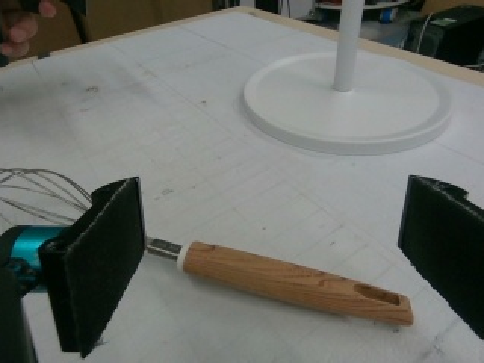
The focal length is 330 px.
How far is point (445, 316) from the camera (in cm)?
16.5
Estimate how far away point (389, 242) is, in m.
0.20
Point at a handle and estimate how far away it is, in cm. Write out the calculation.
Location: (295, 282)
Endpoints: (180, 255), (412, 313)
Size in pixels = √((412 − 180)² + (313 − 255)²) = 239 px
Actual size ≈ 11.9 cm
Depth = focal length × actual size ÷ size in pixels = 330 × 11.9 ÷ 239 = 16.4 cm
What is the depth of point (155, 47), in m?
0.52
